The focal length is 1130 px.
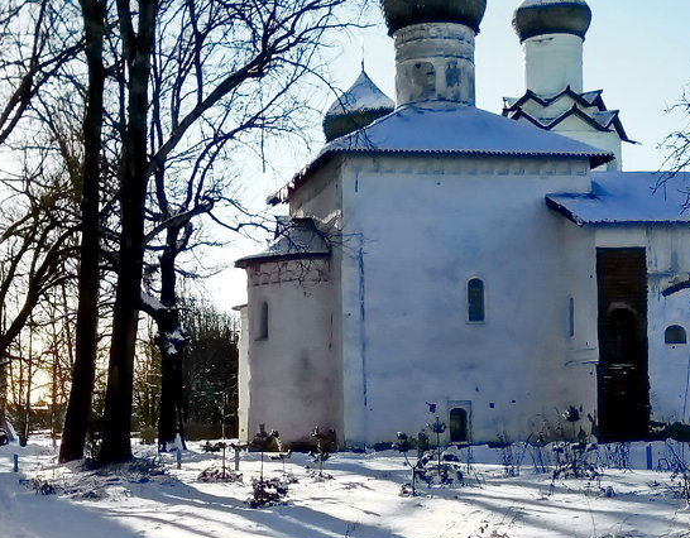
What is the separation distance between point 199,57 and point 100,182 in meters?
3.30

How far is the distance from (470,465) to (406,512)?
4.89 meters

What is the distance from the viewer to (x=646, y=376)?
2843 centimetres

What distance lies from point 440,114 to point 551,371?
7814mm

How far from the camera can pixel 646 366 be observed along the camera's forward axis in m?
28.5

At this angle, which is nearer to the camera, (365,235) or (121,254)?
(121,254)

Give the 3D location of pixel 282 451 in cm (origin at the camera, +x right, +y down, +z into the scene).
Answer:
(-150, 438, 2702)

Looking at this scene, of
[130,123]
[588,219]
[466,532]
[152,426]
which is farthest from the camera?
[152,426]

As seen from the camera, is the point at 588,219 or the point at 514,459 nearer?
the point at 514,459

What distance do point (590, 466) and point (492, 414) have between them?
13487 mm

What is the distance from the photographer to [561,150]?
30.2m

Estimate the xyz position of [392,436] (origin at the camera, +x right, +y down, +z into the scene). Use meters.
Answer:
(1.20, 4.25, 28.64)

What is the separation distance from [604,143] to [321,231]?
639 inches

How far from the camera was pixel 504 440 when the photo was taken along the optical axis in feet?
88.5

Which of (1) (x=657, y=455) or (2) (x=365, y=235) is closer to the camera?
(1) (x=657, y=455)

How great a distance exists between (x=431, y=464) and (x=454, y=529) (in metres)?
5.96

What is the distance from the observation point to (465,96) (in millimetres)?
32155

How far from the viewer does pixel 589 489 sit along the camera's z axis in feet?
43.3

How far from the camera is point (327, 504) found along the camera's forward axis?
546 inches

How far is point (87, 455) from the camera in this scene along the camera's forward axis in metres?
21.9

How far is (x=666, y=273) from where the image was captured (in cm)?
2906

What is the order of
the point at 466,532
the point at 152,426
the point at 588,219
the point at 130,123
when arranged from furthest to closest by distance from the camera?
the point at 152,426, the point at 588,219, the point at 130,123, the point at 466,532

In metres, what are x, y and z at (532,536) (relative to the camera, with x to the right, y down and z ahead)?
(1.66, 2.37, 9.96)
